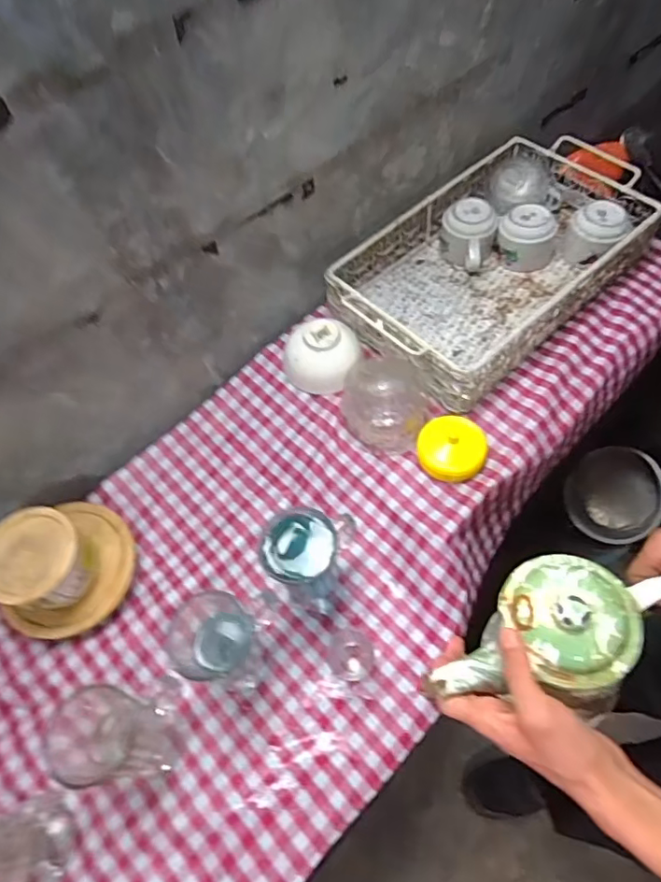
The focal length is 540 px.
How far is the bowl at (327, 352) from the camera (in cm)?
71.8
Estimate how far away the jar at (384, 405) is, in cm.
66.9
